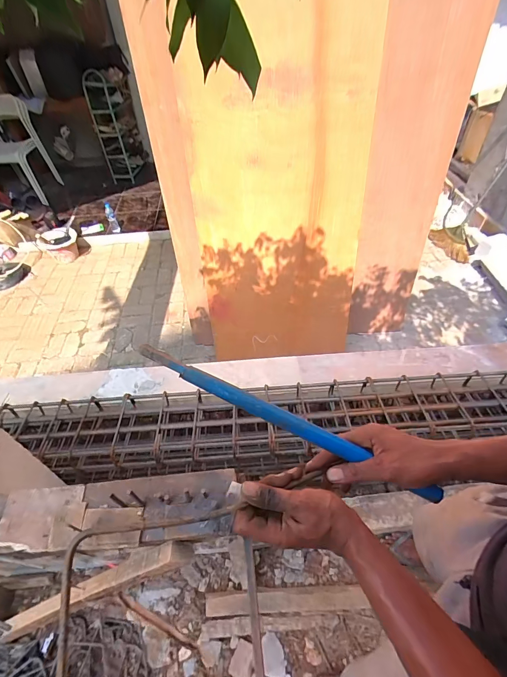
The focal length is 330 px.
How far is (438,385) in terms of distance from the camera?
134.7cm

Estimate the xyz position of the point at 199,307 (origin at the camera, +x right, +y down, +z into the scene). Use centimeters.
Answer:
(-32.6, -18.9, 203.0)

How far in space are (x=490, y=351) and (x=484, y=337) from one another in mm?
795

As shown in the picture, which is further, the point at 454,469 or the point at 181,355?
the point at 181,355

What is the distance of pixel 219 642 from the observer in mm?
1108

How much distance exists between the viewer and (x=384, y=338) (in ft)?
7.067

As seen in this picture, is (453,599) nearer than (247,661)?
Yes

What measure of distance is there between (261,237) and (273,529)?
138.3 cm

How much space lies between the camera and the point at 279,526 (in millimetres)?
373

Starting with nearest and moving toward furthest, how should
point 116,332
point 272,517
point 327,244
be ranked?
point 272,517 < point 327,244 < point 116,332

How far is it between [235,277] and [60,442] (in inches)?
41.35

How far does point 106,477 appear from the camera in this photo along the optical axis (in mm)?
1151

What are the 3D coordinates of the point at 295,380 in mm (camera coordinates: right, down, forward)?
(180, 182, 1441)

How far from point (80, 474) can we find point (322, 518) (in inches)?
40.90

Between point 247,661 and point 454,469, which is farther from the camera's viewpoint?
point 247,661

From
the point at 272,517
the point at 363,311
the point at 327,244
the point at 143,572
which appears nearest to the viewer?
the point at 272,517

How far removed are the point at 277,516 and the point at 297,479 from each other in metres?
0.053

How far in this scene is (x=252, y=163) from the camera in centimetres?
140.7

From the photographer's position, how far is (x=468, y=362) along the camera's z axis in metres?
1.443

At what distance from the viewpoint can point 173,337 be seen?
2282 millimetres

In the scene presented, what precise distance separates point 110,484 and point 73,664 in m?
0.910

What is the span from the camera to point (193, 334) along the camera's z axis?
2216 mm

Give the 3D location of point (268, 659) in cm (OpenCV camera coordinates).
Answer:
(4.7, 103.1, 107.6)
